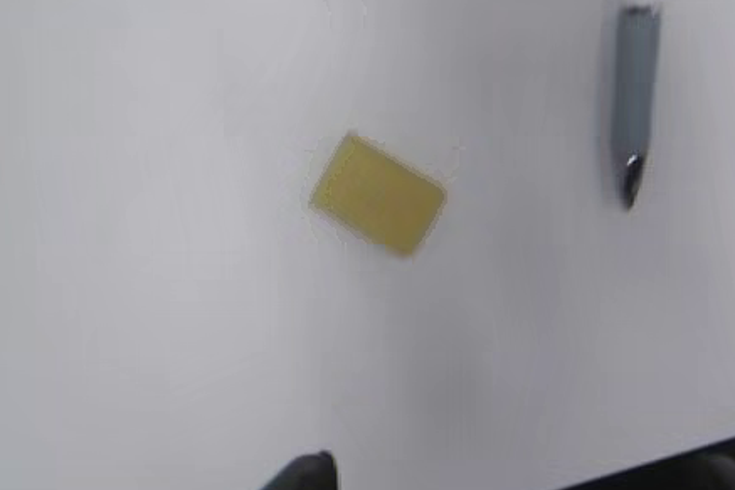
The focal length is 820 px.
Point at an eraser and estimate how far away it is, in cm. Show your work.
Position in the image: (367, 191)
Edge pixels: (328, 166), (430, 228)
Size in the image = √((430 − 328)² + (228 − 166)²) = 119 px
Actual size ≈ 3.2 cm
Depth = focal length × actual size / size in the image = 820 × 3.2 / 119 = 22.1 cm
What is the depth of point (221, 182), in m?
0.230
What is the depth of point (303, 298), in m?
0.244
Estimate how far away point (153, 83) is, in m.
0.219
